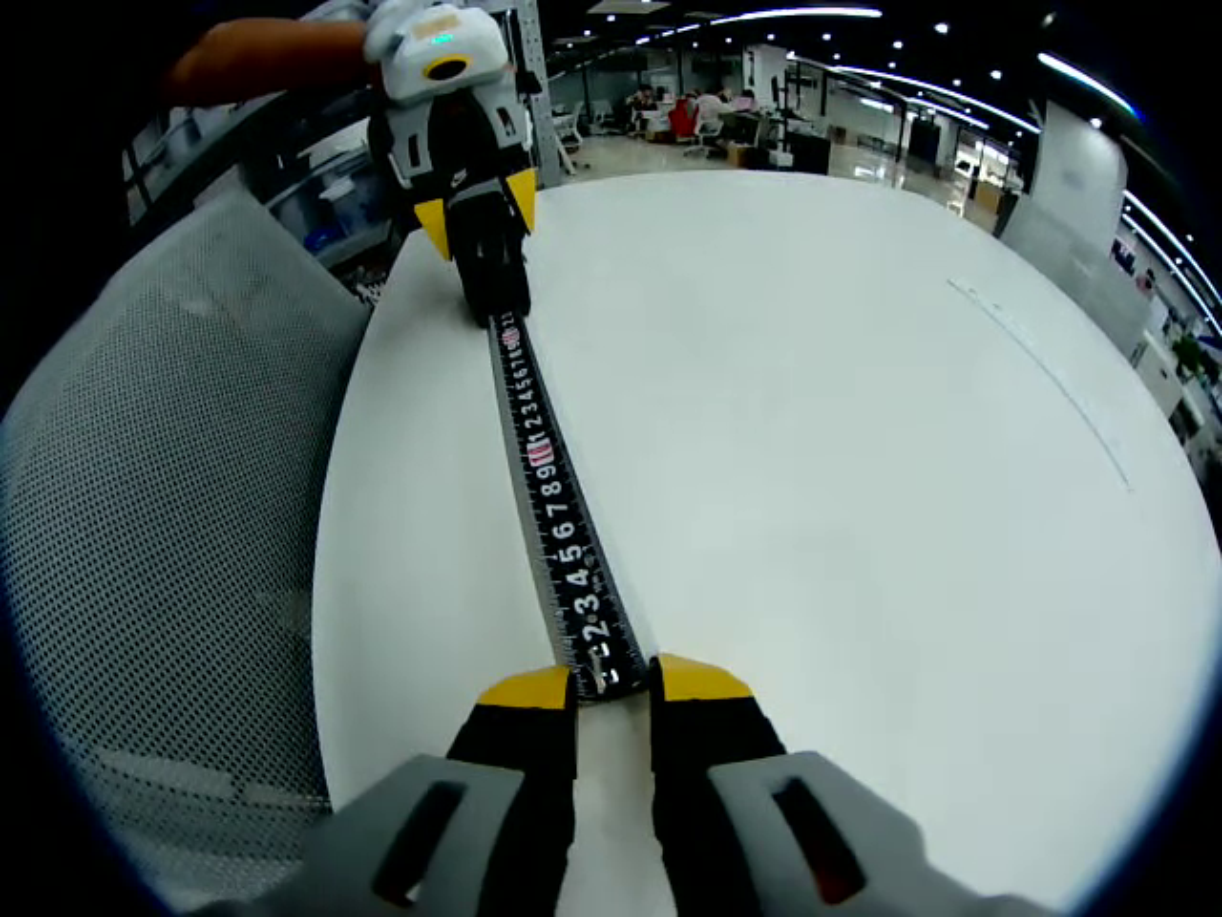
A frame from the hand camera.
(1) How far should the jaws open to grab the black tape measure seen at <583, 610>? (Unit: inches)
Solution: Somewhere near 1.0 inches.
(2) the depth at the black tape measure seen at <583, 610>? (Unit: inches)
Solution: About 5.0 inches from the camera.
